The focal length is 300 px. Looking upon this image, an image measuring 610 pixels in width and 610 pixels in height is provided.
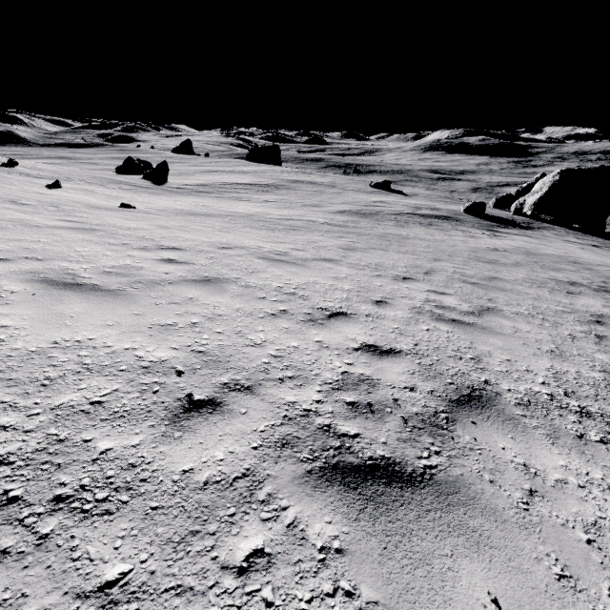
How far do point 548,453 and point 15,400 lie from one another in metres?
4.20

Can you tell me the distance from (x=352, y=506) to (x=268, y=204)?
23.8m

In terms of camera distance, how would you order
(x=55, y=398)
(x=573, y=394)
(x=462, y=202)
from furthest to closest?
1. (x=462, y=202)
2. (x=573, y=394)
3. (x=55, y=398)

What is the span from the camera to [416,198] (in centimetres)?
3638

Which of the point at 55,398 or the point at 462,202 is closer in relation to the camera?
the point at 55,398

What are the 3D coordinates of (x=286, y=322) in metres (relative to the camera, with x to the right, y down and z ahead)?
(-0.25, 0.24, 4.18)

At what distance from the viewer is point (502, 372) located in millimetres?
4023

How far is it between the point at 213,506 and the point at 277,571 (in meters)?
0.46

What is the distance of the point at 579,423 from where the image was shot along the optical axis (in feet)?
10.6

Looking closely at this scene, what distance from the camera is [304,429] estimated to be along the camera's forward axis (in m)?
2.37

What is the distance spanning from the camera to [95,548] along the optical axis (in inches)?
54.6

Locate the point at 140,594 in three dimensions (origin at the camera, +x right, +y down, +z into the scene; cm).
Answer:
(-69, 121, 128)

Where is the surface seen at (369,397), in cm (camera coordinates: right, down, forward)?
(63, 90, 296)

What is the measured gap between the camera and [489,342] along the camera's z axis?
492 centimetres

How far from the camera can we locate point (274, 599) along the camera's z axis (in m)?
1.36

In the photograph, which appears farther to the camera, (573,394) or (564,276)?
(564,276)

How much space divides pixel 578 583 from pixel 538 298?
8.54 m

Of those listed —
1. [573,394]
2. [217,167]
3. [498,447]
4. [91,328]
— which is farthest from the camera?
[217,167]

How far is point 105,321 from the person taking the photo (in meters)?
3.23

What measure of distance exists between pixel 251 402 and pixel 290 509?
3.06ft

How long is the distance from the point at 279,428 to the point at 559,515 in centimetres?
205

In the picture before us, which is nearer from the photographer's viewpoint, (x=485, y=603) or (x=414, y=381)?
(x=485, y=603)

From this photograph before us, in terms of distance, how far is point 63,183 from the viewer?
19.8 meters
